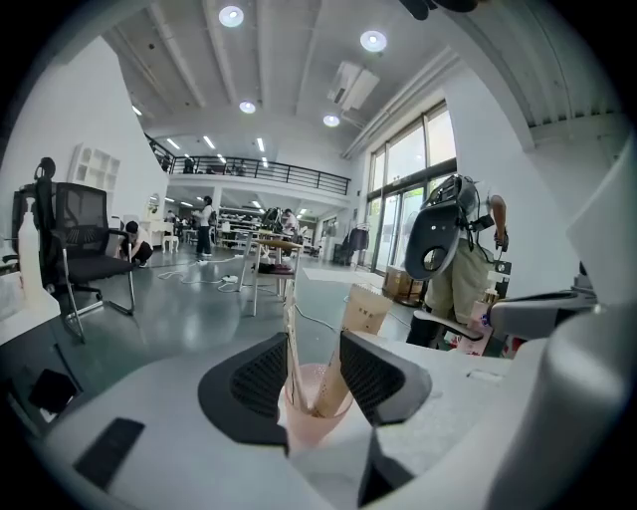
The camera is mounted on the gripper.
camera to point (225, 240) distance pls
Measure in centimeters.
~483.9 cm.
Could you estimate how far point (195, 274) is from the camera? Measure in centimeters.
~193.0 cm.
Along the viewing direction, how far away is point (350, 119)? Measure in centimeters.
~388.7 cm.
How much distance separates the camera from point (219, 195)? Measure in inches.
~185.6 in.
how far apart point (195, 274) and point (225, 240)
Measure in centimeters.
~333.5 cm.
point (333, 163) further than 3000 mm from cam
Yes.
